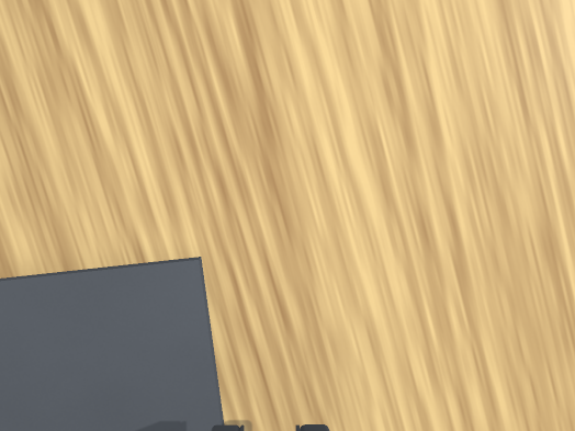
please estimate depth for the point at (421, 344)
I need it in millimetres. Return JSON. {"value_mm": 157}
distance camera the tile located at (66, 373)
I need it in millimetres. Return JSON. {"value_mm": 155}
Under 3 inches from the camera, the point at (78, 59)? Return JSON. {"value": false}
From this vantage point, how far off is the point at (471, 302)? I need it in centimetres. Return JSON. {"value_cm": 15.5}
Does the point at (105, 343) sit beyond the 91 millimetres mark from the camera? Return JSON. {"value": true}
